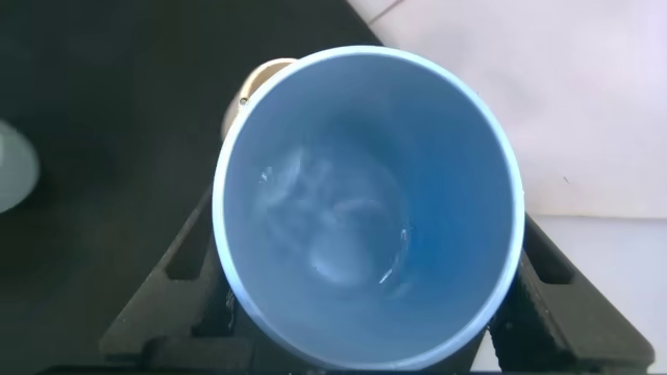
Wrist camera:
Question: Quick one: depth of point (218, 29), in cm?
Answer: 31.2 cm

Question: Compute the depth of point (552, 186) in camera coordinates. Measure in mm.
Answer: 470 mm

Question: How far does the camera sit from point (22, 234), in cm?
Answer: 23.9 cm

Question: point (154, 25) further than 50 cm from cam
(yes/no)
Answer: No

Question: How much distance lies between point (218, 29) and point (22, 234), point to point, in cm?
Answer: 22.7 cm

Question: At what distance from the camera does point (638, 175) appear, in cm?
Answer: 39.0 cm

